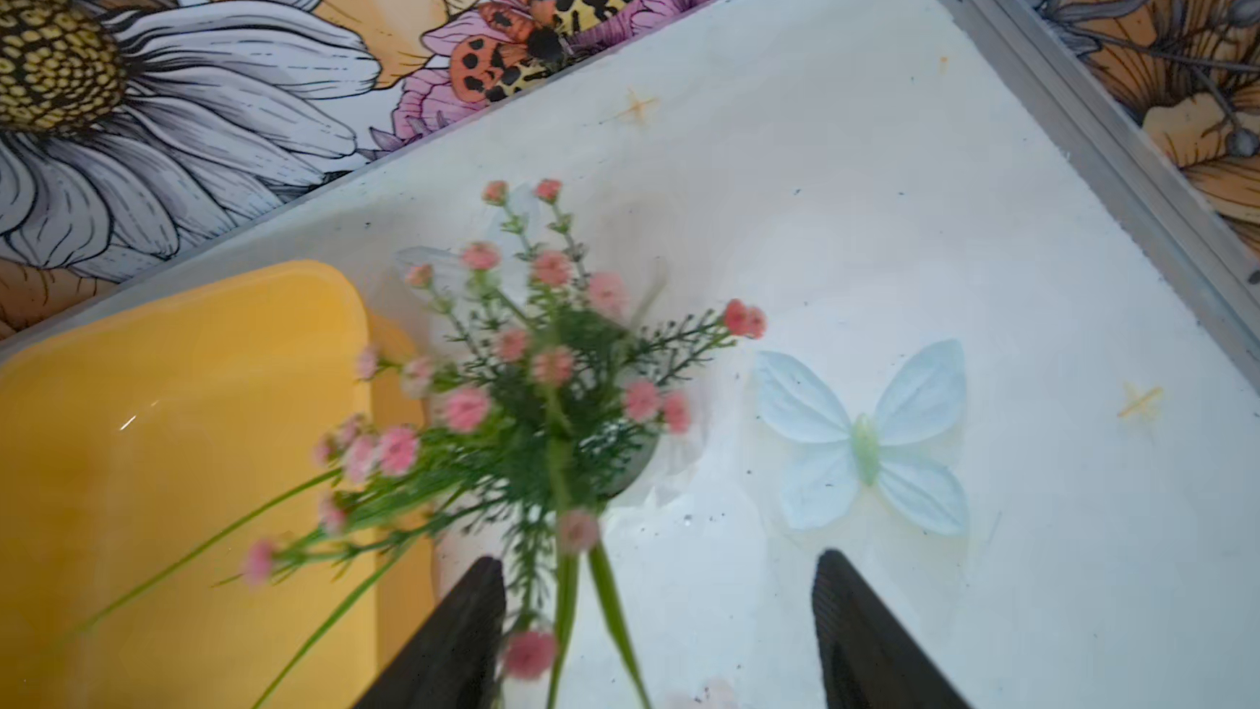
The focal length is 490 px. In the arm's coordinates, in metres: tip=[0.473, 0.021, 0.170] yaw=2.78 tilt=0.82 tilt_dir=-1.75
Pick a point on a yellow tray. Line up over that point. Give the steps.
Yellow tray: at (161, 415)
Where the gripper would land: (716, 518)
Error right in the image ≈ -0.358 m
Error up in the image ≈ 0.051 m
Image right, in the arm's axes = (cos(yaw), sin(yaw)) = (cos(2.78), sin(2.78)) = (-0.935, 0.354)
Image up, in the arm's axes = (-sin(yaw), cos(yaw)) = (-0.354, -0.935)
Move = error right × image right + error up × image up = -0.358 × (-0.935, 0.354) + 0.051 × (-0.354, -0.935) = (0.317, -0.174) m
Goal = tip + move = (0.473, 0.021) + (0.317, -0.174) = (0.790, -0.153) m
Distance to move = √(0.317² + (-0.174)²) = 0.362 m
Lined up to begin with (within 0.02 m)? 0.362 ≥ 0.02, so no
